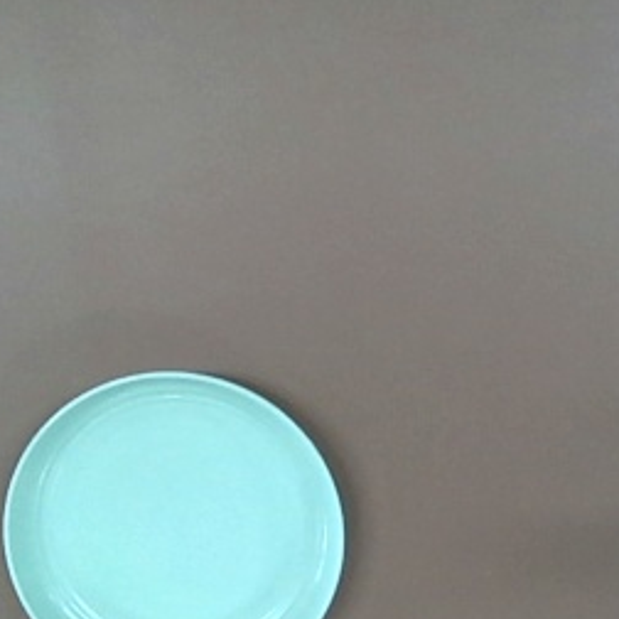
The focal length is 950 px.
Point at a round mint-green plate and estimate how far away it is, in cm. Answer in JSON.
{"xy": [175, 544], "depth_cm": 57.7}
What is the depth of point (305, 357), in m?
0.556
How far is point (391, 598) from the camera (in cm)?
58.5
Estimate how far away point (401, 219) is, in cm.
53.9
